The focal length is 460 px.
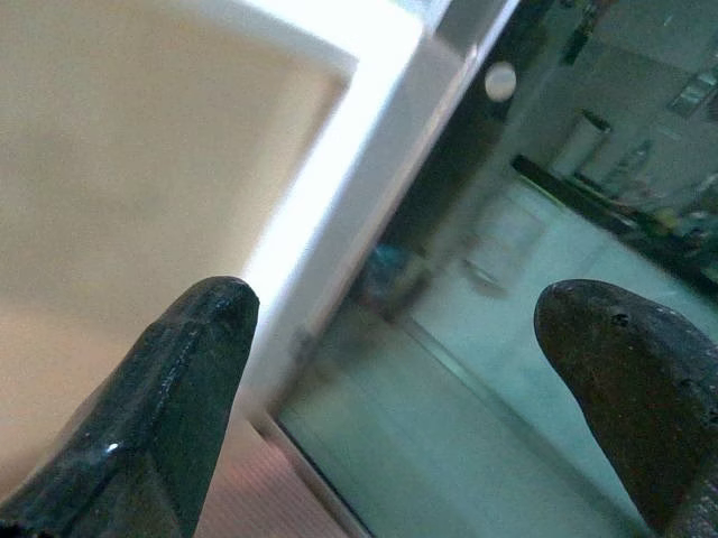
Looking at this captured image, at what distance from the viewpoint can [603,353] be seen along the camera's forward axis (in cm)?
8.1

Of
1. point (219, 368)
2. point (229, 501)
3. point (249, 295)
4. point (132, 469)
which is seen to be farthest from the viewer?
point (229, 501)

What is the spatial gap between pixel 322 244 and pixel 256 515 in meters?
0.540

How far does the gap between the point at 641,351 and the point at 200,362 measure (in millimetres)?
69

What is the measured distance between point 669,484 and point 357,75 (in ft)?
2.194

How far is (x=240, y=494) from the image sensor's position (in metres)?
0.888

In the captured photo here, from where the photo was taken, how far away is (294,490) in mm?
957

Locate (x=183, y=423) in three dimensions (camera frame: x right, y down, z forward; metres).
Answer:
(-0.026, 0.023, 0.066)

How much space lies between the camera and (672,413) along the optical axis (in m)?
0.067

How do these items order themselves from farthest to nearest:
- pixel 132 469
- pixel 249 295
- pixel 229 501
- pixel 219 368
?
pixel 229 501, pixel 249 295, pixel 219 368, pixel 132 469

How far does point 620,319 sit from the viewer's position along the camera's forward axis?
0.075 meters

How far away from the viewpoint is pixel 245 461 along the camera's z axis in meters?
0.950

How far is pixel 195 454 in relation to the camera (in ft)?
0.231

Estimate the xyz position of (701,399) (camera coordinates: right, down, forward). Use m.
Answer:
(0.047, 0.018, 0.061)

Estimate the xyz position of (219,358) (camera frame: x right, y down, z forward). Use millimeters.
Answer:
(-24, 17, 80)

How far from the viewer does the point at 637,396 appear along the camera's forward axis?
7.4 cm

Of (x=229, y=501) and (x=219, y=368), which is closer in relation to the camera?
(x=219, y=368)

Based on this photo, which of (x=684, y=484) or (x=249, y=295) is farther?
(x=249, y=295)

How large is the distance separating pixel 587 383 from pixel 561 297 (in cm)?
1.7

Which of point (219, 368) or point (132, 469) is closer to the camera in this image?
point (132, 469)

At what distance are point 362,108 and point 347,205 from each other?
0.619ft

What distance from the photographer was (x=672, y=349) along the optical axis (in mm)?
66
